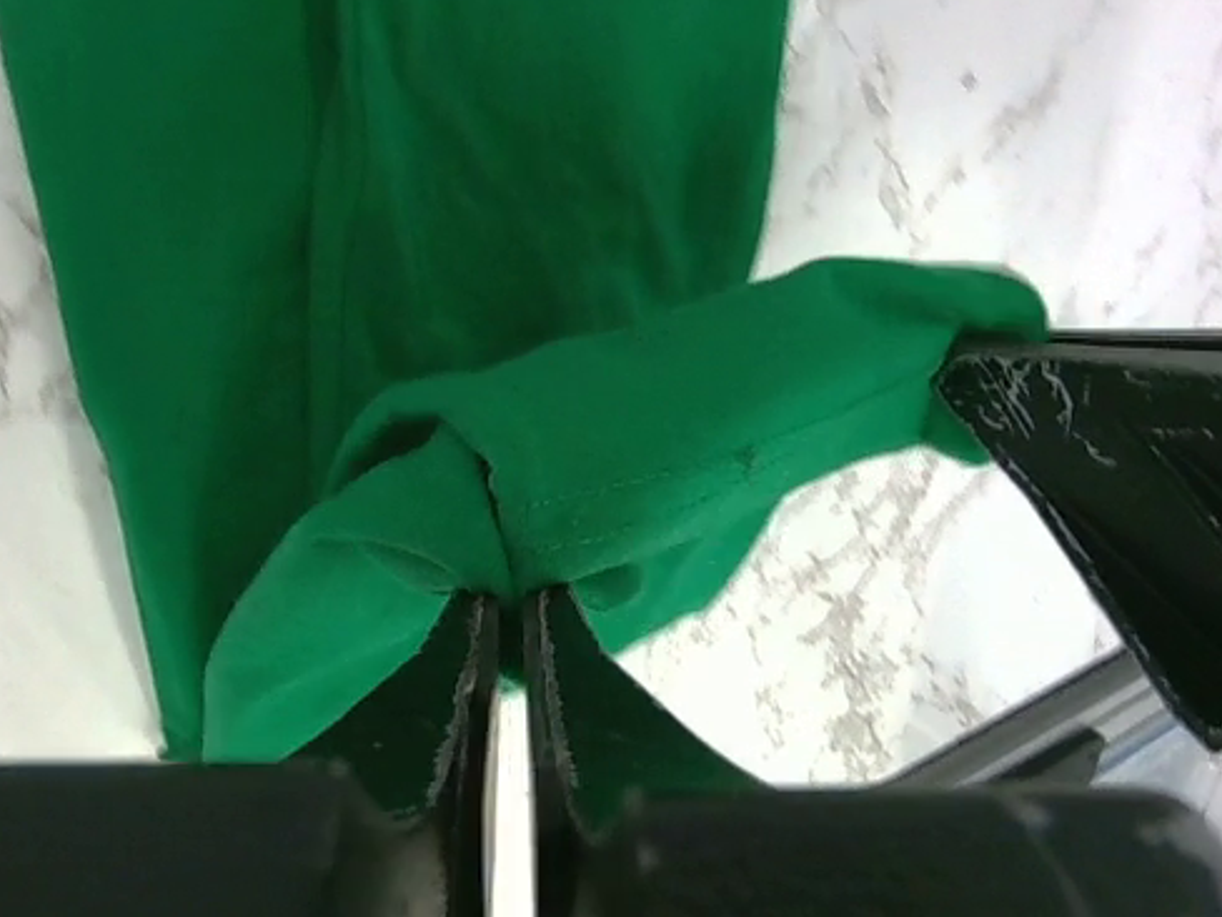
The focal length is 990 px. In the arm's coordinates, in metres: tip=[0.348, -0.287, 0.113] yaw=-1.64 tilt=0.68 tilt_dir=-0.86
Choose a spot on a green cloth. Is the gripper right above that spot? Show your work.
Green cloth: at (399, 141)
Going straight down, the gripper lands at: (316, 407)
Error right in the image ≈ 0.022 m
Error up in the image ≈ 0.056 m
Image right, in the arm's axes = (cos(yaw), sin(yaw)) = (cos(-1.64), sin(-1.64)) = (-0.069, -0.998)
Image up, in the arm's axes = (-sin(yaw), cos(yaw)) = (0.998, -0.069)
Move = error right · image right + error up · image up = 0.022 · (-0.069, -0.998) + 0.056 · (0.998, -0.069) = (0.054, -0.026) m
New position = tip + move = (0.348, -0.287) + (0.054, -0.026) = (0.402, -0.313) m
Distance to move = √(0.054² + (-0.026)²) = 0.060 m
Lined up (within 0.02 m)? 0.060 ≥ 0.02, so no
